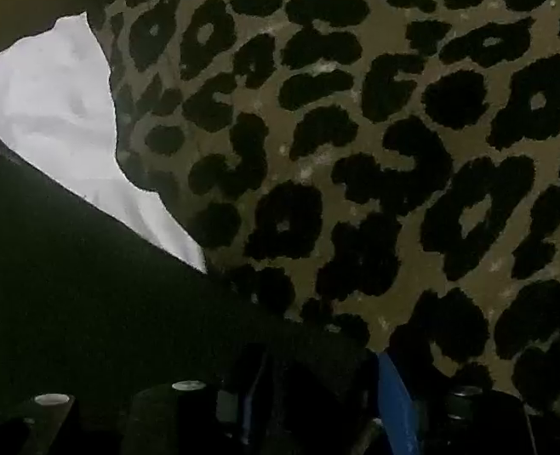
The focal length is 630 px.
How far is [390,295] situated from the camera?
0.165 m

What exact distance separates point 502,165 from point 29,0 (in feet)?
1.179

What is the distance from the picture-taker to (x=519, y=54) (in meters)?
0.152

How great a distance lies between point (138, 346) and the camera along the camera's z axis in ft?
0.692

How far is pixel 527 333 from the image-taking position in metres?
0.139

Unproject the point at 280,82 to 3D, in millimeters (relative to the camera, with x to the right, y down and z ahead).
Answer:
(0, -41, 176)

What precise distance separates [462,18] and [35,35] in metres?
0.341

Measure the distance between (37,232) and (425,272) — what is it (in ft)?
0.584

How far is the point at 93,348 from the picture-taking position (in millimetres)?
222

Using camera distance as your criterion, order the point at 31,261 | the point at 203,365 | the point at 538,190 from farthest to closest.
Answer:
the point at 31,261
the point at 203,365
the point at 538,190

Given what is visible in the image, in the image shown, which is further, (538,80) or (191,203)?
(191,203)

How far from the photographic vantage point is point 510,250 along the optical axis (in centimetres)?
14.5

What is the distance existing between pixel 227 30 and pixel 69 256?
4.55 inches

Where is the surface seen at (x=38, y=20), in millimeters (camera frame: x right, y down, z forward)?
(-171, -142, 405)

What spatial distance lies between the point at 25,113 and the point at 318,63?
0.770ft

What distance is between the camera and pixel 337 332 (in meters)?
0.177

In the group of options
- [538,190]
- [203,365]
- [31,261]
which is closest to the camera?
[538,190]

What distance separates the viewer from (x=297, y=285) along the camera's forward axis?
0.593 ft

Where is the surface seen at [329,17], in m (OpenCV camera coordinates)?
(0.014, -0.062, 0.180)

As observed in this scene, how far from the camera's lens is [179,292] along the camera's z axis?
21.3 cm

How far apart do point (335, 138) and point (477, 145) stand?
3.7 cm

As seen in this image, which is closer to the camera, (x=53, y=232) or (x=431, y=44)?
(x=431, y=44)

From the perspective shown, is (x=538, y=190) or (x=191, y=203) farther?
(x=191, y=203)
